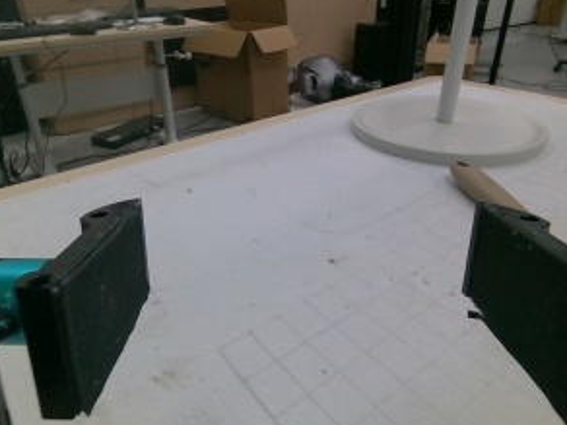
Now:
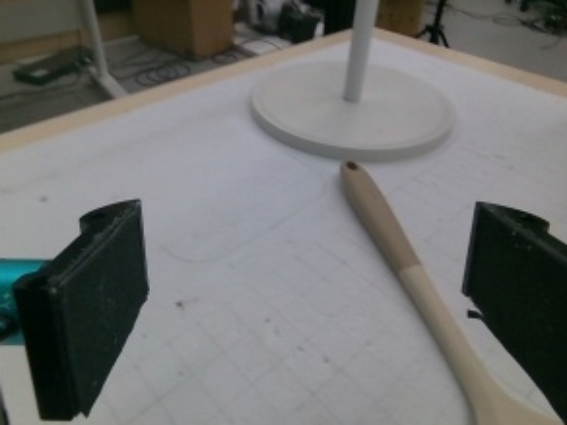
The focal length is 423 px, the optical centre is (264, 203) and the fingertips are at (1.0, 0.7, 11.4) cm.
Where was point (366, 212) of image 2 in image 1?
[484, 197]
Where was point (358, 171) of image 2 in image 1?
[469, 167]
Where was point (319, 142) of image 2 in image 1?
[425, 150]
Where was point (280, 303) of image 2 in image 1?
[423, 262]
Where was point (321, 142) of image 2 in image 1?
[427, 150]
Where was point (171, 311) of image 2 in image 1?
[326, 266]
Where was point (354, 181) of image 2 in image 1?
[467, 175]
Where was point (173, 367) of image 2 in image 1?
[341, 302]
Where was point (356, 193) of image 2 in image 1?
[471, 183]
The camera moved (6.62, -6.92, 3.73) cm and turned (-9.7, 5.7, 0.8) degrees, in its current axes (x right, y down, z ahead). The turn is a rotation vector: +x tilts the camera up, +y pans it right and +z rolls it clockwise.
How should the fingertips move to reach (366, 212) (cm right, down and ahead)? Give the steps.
Match in image 1: (484, 197)
Lens distortion: small
With the camera's turn undone = (484, 197) rotated by (9.7, -5.7, -0.8) degrees = (436, 124)
Disparity in y = 124 - 212 = -88 px
Pixels from centre = 124 - 203 = -79 px
Depth = (focal length * move down - pixels from centre * move ahead) / disparity = (423 * (-6.92) - (-79) * 3.73) / (-88) = (-2927.16 - (-294.67)) / (-88) = -2632.49 / (-88) = 29.9 cm
Right of the camera = (x - centre x) * depth / focal length = (366 - 264) * 29.9 / 423 = 7.2 cm
Down from the camera = (y - centre y) * depth / focal length = (212 - 203) * 29.9 / 423 = 0.6 cm
From the fingertips = (right, down, depth) - fingertips = (7.2, 0.6, 29.9) - (1.0, 0.7, 11.4) = (6.2, -0.1, 18.5) cm
Between the fingers? no
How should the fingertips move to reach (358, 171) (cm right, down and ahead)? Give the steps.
Match in image 1: (469, 167)
Lens distortion: small
With the camera's turn undone = (469, 167) rotated by (9.7, -5.7, -0.8) degrees = (423, 94)
Disparity in y = 94 - 171 = -77 px
Pixels from centre = 94 - 203 = -109 px
Depth = (focal length * move down - pixels from centre * move ahead) / disparity = (423 * (-6.92) - (-109) * 3.73) / (-77) = (-2927.16 - (-406.57)) / (-77) = -2520.59 / (-77) = 32.7 cm
Right of the camera = (x - centre x) * depth / focal length = (358 - 264) * 32.7 / 423 = 7.3 cm
Down from the camera = (y - centre y) * depth / focal length = (171 - 203) * 32.7 / 423 = -2.5 cm
From the fingertips = (right, down, depth) - fingertips = (7.3, -2.5, 32.7) - (1.0, 0.7, 11.4) = (6.3, -3.2, 21.3) cm
Between the fingers? no
